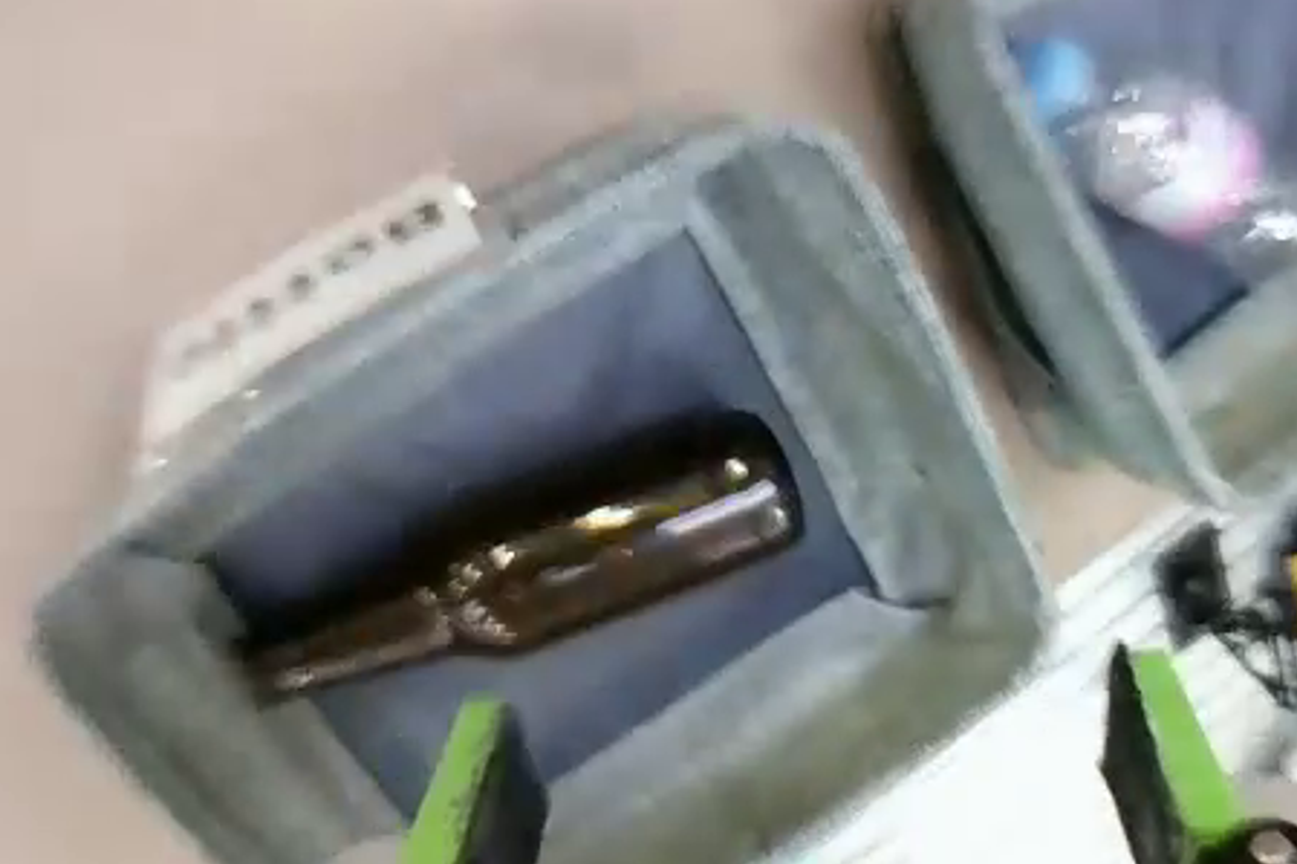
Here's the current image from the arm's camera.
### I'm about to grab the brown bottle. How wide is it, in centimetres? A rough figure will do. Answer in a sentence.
That'd be about 5 cm.

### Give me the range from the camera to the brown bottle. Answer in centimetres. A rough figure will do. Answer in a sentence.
It's about 33 cm away.

